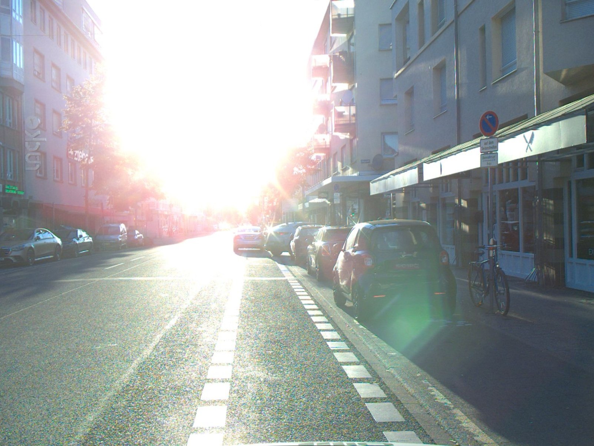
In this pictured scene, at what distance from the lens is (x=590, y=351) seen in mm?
7021

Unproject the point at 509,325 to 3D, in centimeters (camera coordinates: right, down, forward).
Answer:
(318, 146, 886)

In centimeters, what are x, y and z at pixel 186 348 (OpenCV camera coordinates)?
(-139, 151, 763)

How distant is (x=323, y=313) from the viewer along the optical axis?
419 inches

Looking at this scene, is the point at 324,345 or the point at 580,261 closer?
the point at 324,345

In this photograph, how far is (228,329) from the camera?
8.99 m

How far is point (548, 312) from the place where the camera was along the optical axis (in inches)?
385

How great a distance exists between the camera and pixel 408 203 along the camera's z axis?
1001 inches

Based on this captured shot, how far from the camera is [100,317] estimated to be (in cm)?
1025

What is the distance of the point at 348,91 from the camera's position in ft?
118

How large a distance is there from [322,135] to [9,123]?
22.8 m

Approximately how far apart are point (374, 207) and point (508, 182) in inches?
963

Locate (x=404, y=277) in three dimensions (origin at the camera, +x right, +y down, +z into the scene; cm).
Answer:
(172, 83, 950)

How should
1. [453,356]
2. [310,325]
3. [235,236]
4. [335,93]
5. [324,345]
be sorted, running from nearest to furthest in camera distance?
[453,356]
[324,345]
[310,325]
[235,236]
[335,93]

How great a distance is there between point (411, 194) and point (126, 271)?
12013 mm

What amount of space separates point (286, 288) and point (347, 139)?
26251mm

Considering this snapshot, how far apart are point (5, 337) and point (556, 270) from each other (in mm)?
10505

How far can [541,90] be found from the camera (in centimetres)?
1301

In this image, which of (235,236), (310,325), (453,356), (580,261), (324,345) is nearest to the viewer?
(453,356)

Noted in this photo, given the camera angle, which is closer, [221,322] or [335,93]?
[221,322]

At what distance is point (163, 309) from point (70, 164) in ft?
126

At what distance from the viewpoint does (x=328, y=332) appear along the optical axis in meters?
8.77

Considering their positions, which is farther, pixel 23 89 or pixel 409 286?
pixel 23 89
